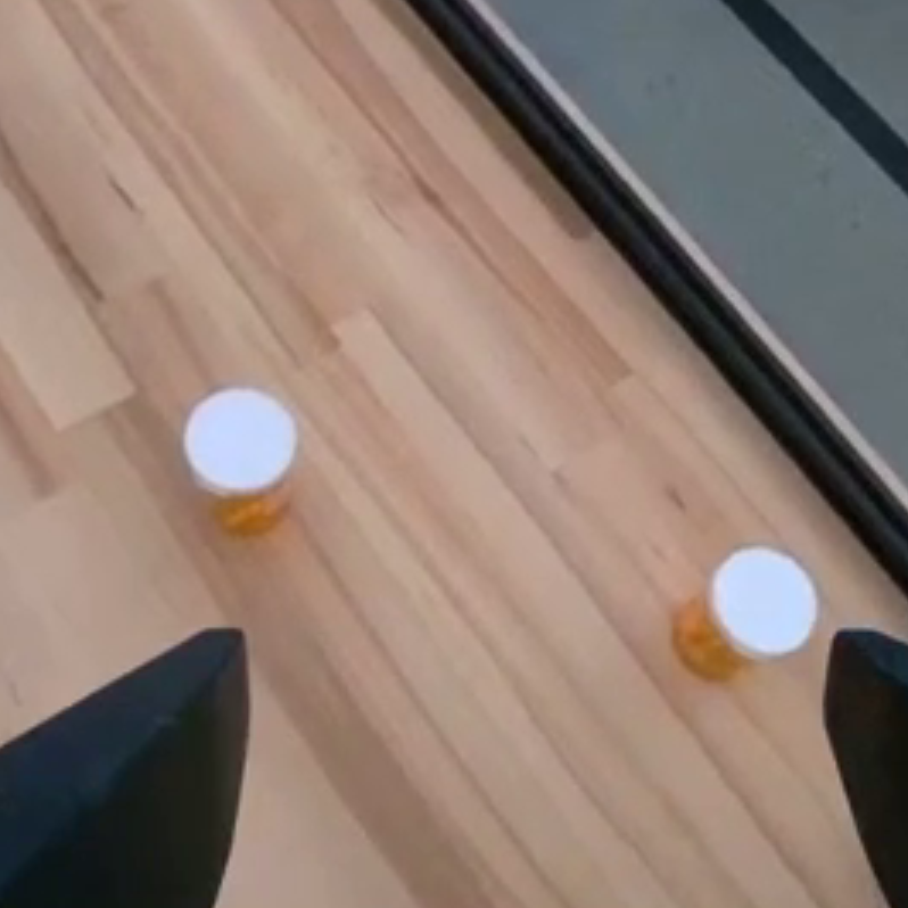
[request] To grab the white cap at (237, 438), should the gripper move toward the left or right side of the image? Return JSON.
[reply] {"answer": "left"}
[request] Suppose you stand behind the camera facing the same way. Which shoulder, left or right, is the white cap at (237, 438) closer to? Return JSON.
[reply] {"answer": "left"}
